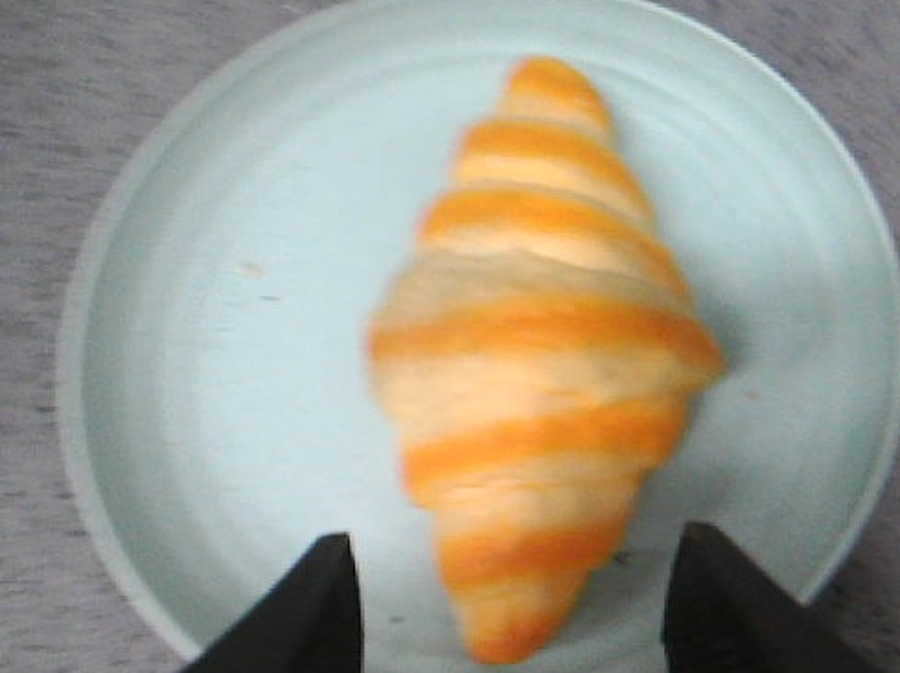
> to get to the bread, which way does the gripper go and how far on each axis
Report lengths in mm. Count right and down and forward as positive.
(+3, -1, +81)
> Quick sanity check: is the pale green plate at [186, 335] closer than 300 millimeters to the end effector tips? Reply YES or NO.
YES
